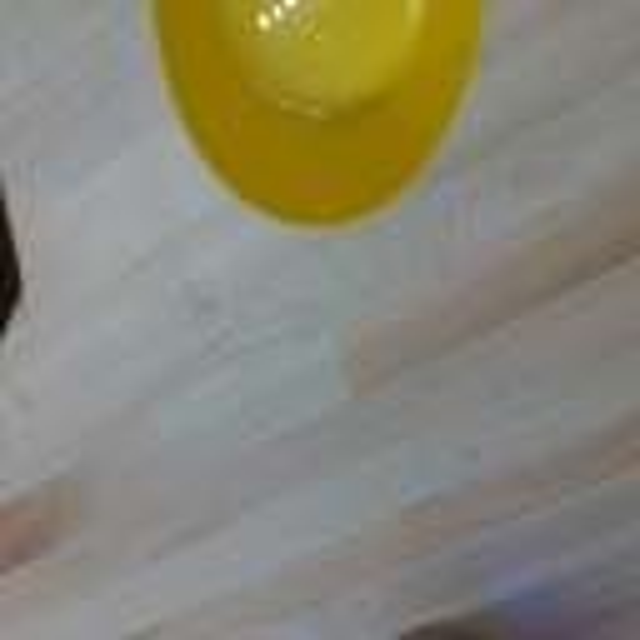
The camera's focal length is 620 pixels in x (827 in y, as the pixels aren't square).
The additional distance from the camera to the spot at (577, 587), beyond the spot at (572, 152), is 121 millimeters.
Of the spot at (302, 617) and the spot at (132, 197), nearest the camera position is the spot at (132, 197).
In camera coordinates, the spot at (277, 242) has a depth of 298 millimeters.
